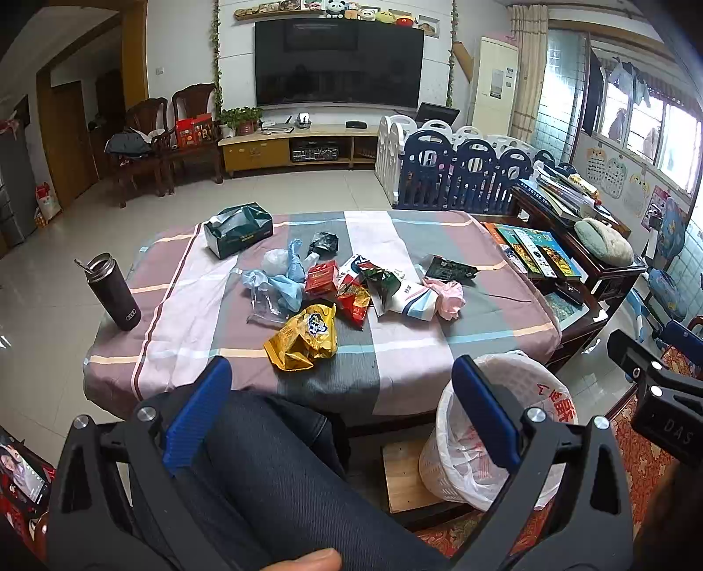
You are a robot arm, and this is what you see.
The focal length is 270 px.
measured depth of the surface at <565, 324> = 472 mm
measured depth of the surface at <137, 200> = 2149 mm
measured depth of the surface at <321, 411> = 388 mm
measured depth of the surface at <349, 61> = 2006 mm
